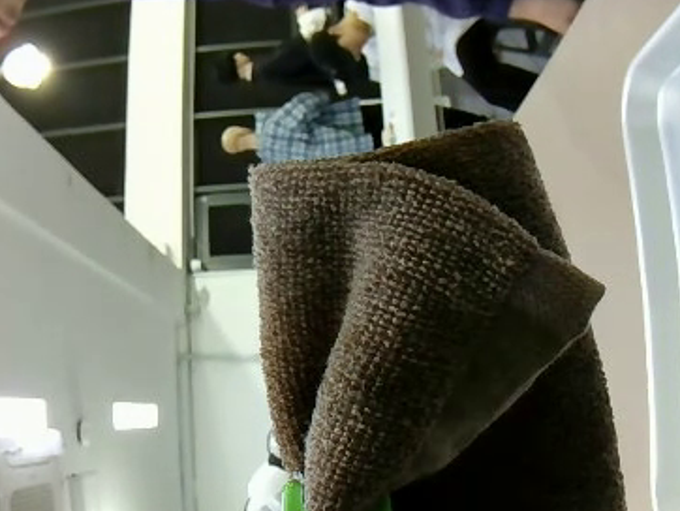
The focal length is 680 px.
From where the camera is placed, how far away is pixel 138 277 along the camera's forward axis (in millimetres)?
4912

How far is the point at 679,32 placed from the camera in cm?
41.6

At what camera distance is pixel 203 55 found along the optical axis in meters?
6.176

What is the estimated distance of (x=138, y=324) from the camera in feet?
15.995

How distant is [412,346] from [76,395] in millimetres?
3861

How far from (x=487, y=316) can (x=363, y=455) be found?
3.2 centimetres

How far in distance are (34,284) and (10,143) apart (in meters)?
0.726

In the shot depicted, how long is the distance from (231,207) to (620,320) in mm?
5629

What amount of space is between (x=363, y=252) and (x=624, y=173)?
50.9 centimetres

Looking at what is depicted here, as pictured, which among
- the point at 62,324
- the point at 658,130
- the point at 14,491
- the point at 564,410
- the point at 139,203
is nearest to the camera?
the point at 564,410

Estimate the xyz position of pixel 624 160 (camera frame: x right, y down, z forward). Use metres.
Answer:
(0.249, -0.086, 0.566)

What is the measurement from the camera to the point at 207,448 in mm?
5716

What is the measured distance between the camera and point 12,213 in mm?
3072

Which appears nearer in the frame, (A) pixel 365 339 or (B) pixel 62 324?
(A) pixel 365 339

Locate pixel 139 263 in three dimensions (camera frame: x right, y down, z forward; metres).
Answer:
(-1.499, 0.050, 5.020)

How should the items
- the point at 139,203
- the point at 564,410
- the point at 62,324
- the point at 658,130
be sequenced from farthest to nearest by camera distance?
the point at 139,203 > the point at 62,324 > the point at 658,130 > the point at 564,410

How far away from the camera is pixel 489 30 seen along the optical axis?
2.770 m

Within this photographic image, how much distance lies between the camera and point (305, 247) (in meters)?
0.132

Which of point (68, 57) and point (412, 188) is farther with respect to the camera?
point (68, 57)

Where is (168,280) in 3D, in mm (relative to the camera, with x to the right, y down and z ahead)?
(-1420, 199, 5573)

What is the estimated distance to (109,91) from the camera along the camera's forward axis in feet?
19.023

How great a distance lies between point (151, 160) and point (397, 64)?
4.015 m

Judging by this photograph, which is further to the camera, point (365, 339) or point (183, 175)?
point (183, 175)
